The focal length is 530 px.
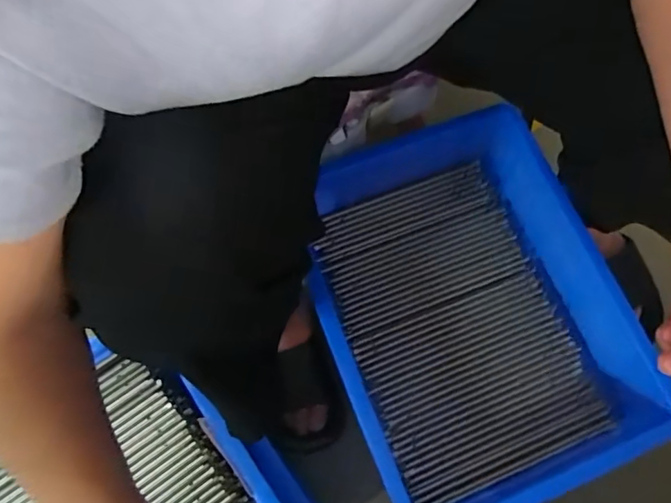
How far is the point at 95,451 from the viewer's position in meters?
0.40

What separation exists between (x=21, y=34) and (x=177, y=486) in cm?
45.2

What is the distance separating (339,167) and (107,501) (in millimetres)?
381

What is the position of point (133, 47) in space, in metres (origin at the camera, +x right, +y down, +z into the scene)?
(-0.090, -0.092, 0.246)

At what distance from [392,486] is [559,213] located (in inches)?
14.03

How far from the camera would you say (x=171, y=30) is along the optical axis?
0.814 ft

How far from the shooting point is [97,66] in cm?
24.1

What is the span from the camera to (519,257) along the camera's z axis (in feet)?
2.17

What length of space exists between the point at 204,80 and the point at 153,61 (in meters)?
0.04

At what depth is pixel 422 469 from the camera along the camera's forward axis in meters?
0.57

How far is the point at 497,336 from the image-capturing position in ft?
2.08

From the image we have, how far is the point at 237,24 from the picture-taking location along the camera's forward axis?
26.0 centimetres

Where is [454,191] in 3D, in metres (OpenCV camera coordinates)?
(0.160, -0.079, 0.689)

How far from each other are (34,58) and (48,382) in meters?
0.21

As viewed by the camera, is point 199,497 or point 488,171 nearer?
point 199,497

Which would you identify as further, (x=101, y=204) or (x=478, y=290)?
(x=478, y=290)

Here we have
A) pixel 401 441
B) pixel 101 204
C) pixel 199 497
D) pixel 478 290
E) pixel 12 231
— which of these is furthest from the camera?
pixel 478 290

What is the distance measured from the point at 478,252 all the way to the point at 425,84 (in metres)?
0.22

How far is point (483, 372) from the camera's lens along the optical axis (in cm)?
61.9

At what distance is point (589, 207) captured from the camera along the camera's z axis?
59.5 centimetres

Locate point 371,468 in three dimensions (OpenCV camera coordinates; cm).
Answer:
(5.0, 29.5, 71.1)

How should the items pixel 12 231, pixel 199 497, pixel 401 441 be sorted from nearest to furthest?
pixel 12 231
pixel 199 497
pixel 401 441

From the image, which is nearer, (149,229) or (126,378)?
(149,229)
